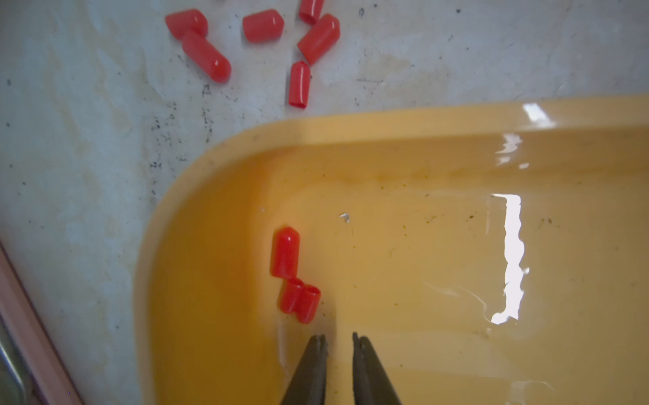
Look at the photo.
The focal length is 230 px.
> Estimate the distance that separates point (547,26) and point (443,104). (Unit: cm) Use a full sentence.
The 3D distance between point (547,26) and point (443,104) comes to 4.8 cm.
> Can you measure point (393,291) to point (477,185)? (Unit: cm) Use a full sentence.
A straight line from point (393,291) to point (477,185) would be 5.8 cm long.
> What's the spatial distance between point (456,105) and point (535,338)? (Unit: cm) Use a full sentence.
The Euclidean distance from point (456,105) to point (535,338) measures 10.5 cm.
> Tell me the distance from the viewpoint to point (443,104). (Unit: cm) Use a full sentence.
In this image, the depth of point (443,104) is roughly 10.1 cm.
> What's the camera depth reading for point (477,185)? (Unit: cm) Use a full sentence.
Seen from the camera, point (477,185) lies at a depth of 10.0 cm.
